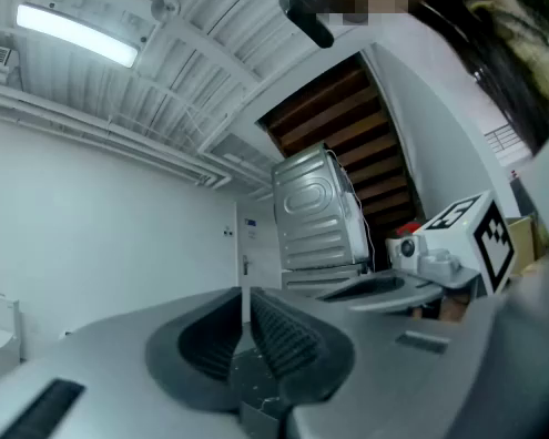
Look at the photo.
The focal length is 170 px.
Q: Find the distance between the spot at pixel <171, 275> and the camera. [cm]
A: Approximately 175 centimetres
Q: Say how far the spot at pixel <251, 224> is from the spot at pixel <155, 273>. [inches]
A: Approximately 72 inches
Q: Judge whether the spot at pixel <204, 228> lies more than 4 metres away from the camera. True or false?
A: False
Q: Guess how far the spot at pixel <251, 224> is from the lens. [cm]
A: Approximately 309 centimetres
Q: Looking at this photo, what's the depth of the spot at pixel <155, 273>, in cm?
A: Approximately 161 centimetres
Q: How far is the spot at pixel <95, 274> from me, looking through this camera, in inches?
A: Approximately 43 inches
